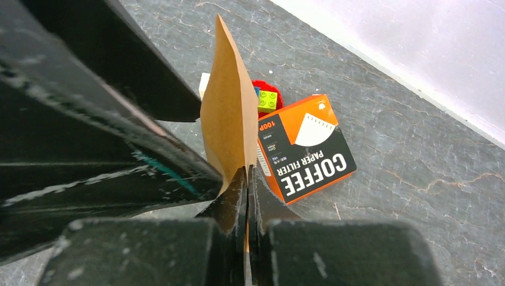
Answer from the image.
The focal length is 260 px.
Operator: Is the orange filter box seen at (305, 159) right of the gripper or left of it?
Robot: Right.
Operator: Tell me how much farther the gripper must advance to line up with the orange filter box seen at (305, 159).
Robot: 14.9cm.
